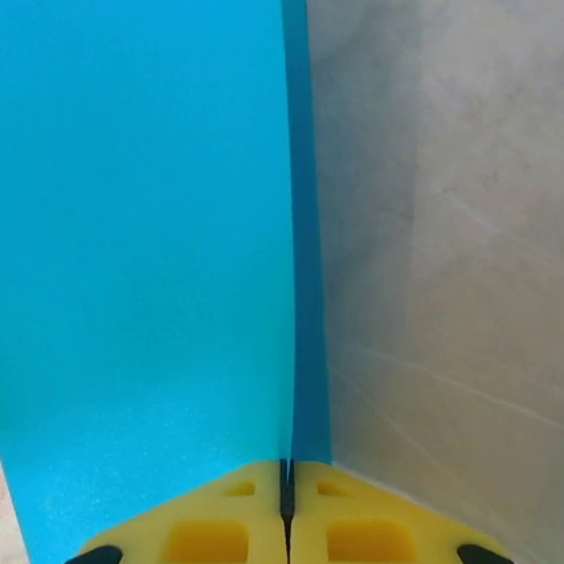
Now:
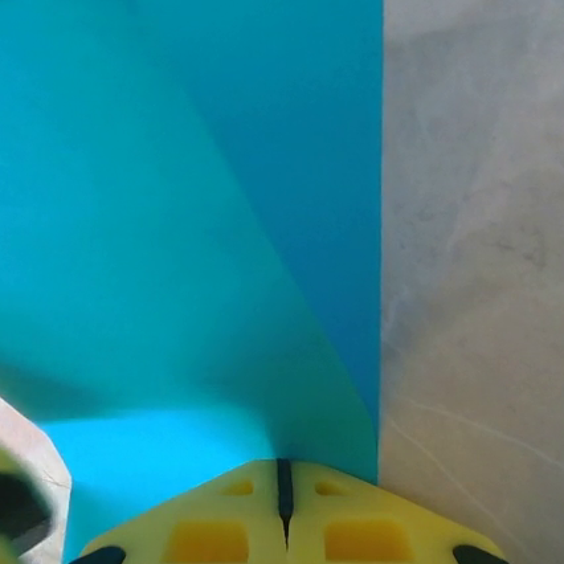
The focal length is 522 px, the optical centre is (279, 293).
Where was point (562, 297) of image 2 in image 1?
[427, 242]
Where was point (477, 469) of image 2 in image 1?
[392, 395]
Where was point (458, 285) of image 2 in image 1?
[360, 242]
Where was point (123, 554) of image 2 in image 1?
on the gripper
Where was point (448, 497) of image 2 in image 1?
[375, 424]
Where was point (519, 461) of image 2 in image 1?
[419, 382]
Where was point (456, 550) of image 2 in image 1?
on the gripper
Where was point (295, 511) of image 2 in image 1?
on the gripper
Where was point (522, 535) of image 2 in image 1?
[430, 448]
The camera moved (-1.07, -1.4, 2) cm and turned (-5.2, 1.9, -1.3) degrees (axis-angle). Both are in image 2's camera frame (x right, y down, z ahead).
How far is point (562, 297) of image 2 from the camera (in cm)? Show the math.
Same point in image 1: (427, 242)
Lens distortion: small
Without the rotation = (427, 242) rotated by (5.2, -1.9, 1.3) degrees = (412, 197)
Parallax in x = 412 - 562 = -150 px
Pixels from centre = 412 - 279 = 133 px
Depth = (focal length × move right - pixels from centre × move ahead) / parallax = (522 × (-1.07) - 133 × 2) / (-150) = (-558.54 - 266) / (-150) = -824.54 / (-150) = 5.5 cm
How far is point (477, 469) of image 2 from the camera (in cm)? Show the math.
Same point in image 1: (392, 395)
Lens distortion: small
Without the rotation = (392, 395) rotated by (5.2, -1.9, 1.3) degrees = (371, 348)
Parallax in y = 348 - 469 = -121 px
Pixels from centre = 348 - 293 = 55 px
Depth = (focal length × move down - pixels from centre × move ahead) / parallax = (522 × (-1.4) - 55 × 2) / (-121) = (-730.8 - 110) / (-121) = -840.8 / (-121) = 6.9 cm
